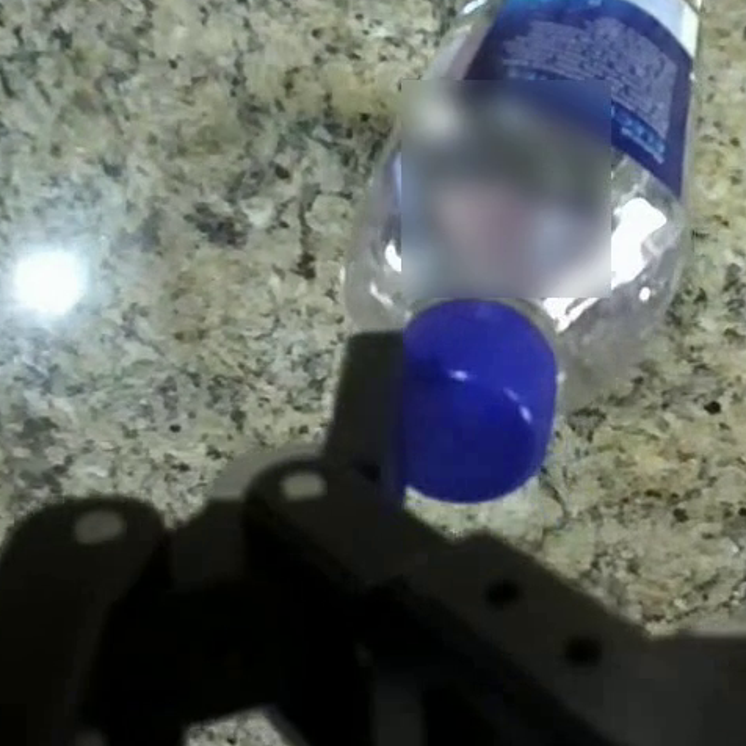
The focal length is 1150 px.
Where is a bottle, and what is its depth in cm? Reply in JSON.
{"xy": [521, 239], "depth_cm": 20.9}
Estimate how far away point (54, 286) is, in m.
0.416
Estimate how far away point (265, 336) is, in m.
0.413
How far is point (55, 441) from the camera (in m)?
0.459
